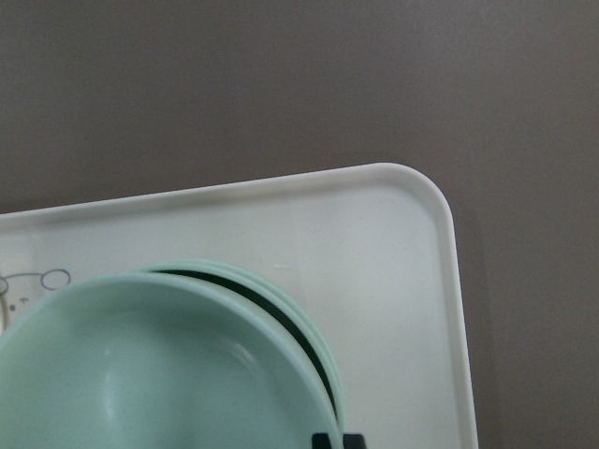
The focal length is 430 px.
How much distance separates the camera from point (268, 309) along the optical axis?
0.756ft

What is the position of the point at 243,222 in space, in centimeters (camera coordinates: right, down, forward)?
(-3.1, -0.1, 23.9)

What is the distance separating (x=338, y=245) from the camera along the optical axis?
0.764 feet

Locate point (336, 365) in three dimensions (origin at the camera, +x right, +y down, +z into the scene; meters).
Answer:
(0.019, 0.078, 0.236)

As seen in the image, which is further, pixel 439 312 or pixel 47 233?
pixel 47 233

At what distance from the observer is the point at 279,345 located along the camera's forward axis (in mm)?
204

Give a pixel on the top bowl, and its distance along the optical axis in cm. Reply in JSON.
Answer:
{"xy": [141, 374], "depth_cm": 20.3}

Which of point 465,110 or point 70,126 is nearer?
point 465,110

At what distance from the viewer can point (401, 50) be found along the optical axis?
0.23 metres

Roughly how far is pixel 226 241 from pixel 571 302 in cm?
18.4

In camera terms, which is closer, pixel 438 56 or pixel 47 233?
pixel 438 56

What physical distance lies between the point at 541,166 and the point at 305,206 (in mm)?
122

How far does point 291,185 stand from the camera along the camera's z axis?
23.3 centimetres

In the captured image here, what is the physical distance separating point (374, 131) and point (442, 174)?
0.137 feet

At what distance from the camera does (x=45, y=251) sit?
0.26m

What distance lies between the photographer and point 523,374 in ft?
0.74

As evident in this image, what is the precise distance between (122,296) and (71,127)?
0.388 ft

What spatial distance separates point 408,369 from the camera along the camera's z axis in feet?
0.76
